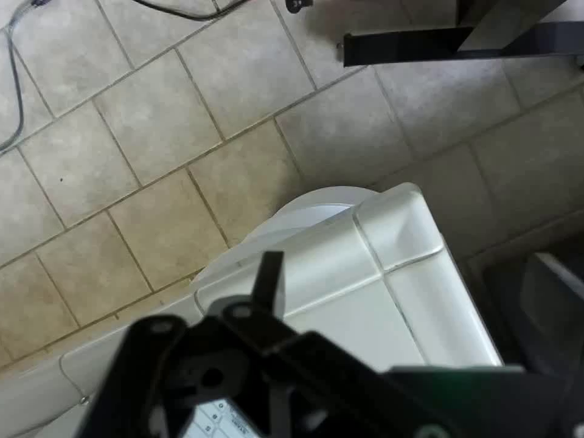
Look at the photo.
| measured distance point (33, 87) to point (173, 238) (metres) | 0.62 |
| which nearer point (87, 114) vs point (13, 354) | point (87, 114) |
| point (244, 208) depth (from camera) (metres) | 1.36 |
| distance between point (346, 51) and point (13, 354) (metres) | 1.54 |
| foreground pick, point (346, 51) vs point (173, 238) | point (346, 51) |
| further back: point (342, 59) or point (33, 87) | point (33, 87) |
